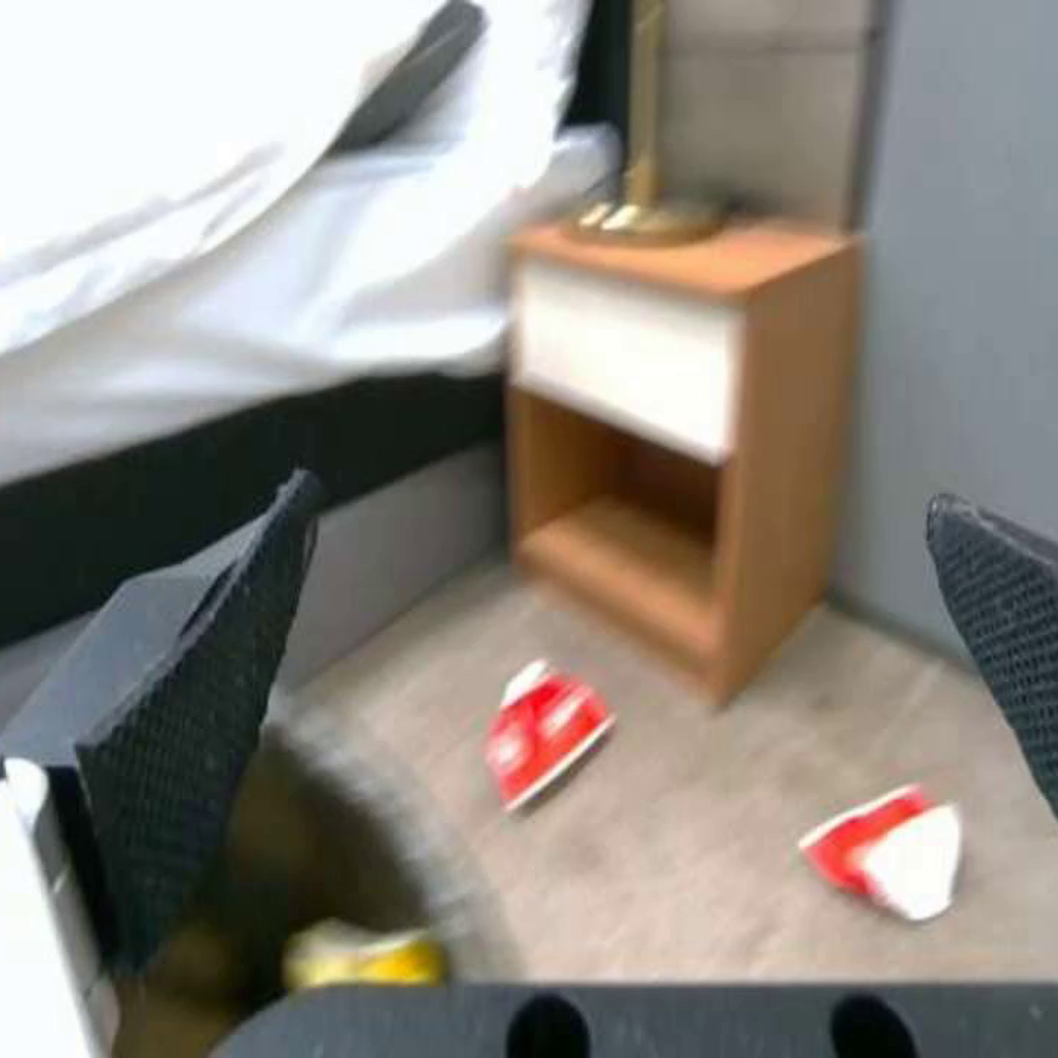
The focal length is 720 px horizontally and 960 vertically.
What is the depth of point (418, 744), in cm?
94.8
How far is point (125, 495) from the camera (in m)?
0.794
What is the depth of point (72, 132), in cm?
67.7
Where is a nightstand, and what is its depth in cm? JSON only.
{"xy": [686, 426], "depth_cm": 89.3}
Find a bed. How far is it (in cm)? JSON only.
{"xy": [159, 266], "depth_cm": 72.1}
